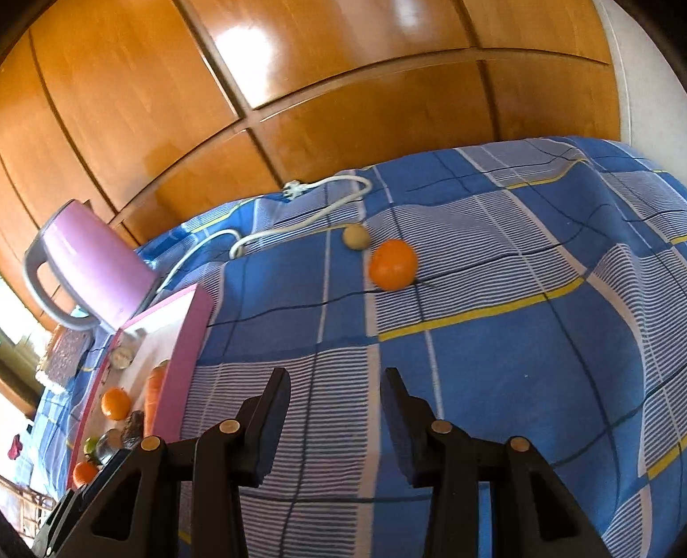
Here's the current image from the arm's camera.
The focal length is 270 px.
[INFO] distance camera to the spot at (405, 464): 6.6 cm
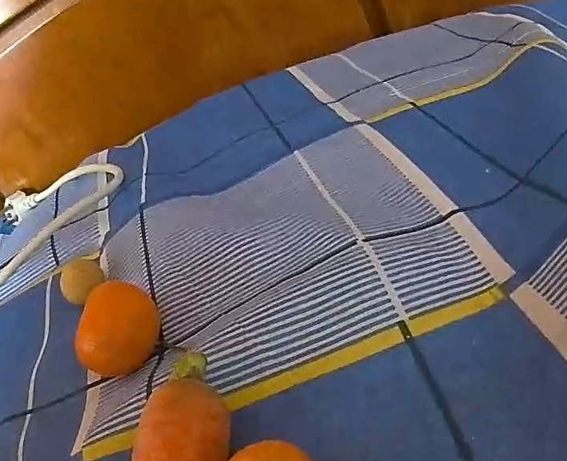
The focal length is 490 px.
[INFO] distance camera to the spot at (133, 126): 43.3 cm
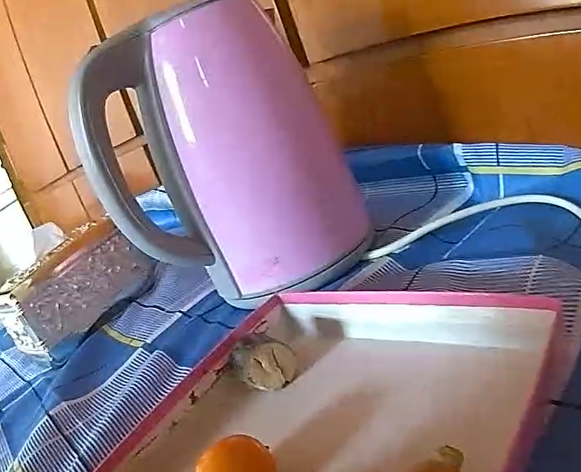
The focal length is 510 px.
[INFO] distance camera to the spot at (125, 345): 47.1 cm
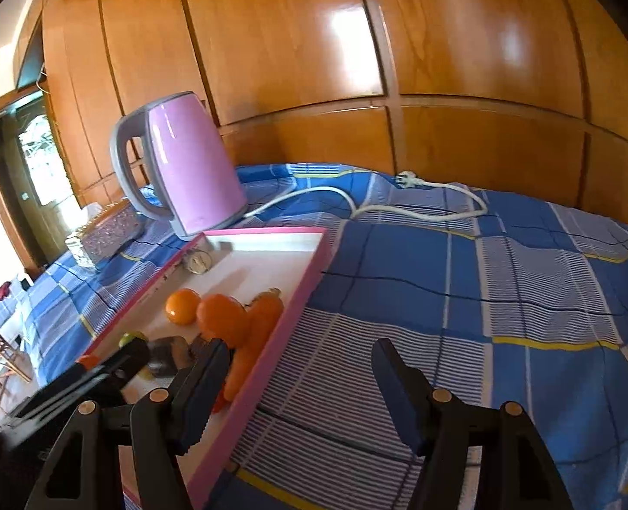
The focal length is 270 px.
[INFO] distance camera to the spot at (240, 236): 33.8 cm
